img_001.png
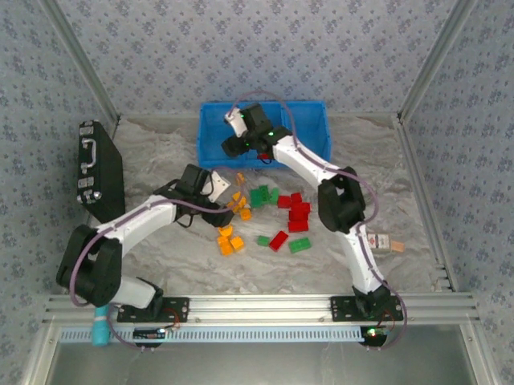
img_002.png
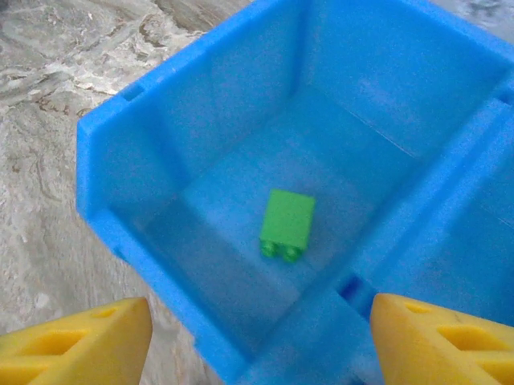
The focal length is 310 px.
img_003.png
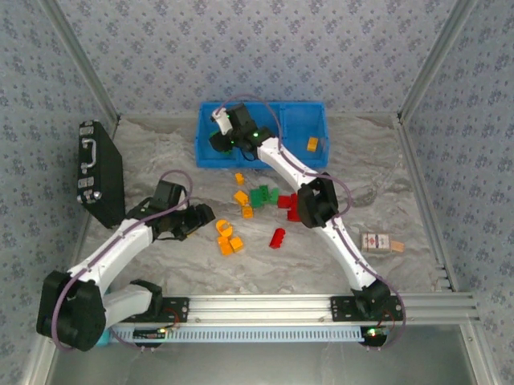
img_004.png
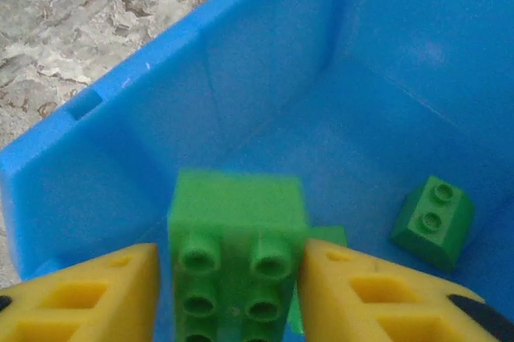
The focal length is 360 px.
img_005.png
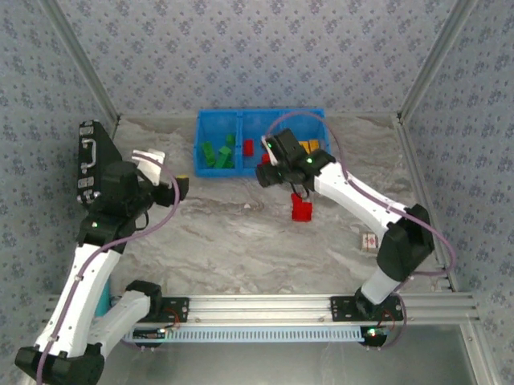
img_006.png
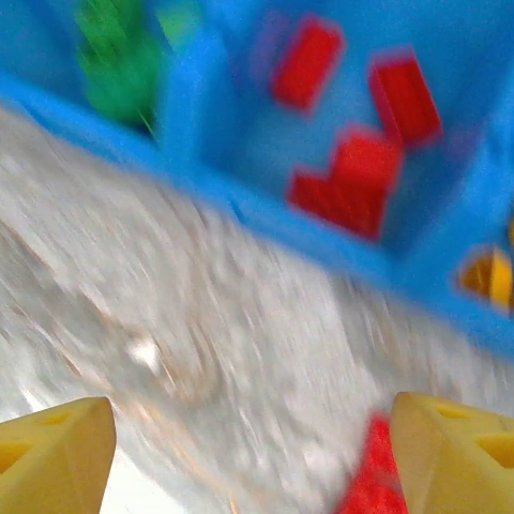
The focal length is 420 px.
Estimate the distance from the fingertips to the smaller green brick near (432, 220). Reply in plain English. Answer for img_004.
Distance from the claw tips to the smaller green brick near (432, 220) is estimated at 122 mm.
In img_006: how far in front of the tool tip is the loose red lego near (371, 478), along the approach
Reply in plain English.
Only counting the approach direction, the loose red lego near (371, 478) is forward of the fingertip plane by 105 mm.
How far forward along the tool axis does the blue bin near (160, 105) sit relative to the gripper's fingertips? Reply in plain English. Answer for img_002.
The blue bin near (160, 105) lies ahead of the gripper tips, along the gripper axis, by 115 mm.
